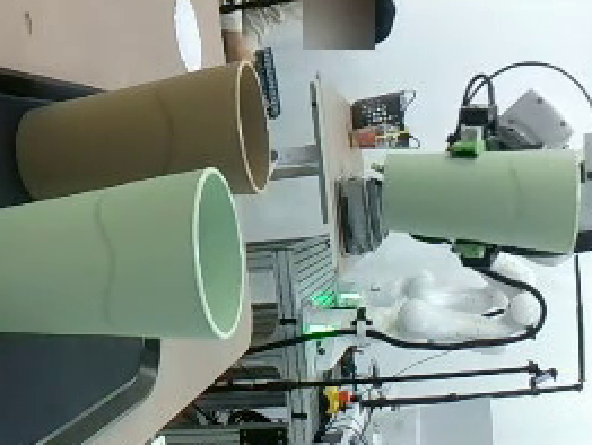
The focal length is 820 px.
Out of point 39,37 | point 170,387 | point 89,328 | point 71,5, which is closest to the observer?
point 89,328

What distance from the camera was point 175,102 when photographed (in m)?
0.491

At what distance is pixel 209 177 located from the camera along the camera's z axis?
0.411 meters

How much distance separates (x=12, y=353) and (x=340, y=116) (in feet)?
7.435

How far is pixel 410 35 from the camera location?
3.493 meters

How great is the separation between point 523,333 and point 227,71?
1.933m

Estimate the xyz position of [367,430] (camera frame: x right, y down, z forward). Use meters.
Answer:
(0.257, 0.714, 2.772)

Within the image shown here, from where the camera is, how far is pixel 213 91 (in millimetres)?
487

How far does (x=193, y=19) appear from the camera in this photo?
993 mm

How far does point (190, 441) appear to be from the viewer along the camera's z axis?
2.525 m

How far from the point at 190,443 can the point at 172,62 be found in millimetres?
1862

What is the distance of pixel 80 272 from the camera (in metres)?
0.387

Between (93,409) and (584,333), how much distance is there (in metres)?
2.904

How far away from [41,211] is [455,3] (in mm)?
3292

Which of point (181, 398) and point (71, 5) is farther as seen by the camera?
point (181, 398)

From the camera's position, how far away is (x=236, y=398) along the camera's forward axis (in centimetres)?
251.2

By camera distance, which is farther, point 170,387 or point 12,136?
point 170,387

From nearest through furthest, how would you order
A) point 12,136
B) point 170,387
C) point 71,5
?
point 12,136 → point 71,5 → point 170,387

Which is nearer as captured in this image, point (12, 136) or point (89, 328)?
point (89, 328)

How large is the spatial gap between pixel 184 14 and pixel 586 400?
3.078 meters

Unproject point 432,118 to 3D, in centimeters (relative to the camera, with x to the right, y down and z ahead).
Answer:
(60.4, -45.4, 354.5)

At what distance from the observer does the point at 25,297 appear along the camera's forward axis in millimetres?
399

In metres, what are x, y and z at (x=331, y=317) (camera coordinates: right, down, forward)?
(0.117, 0.304, 2.634)
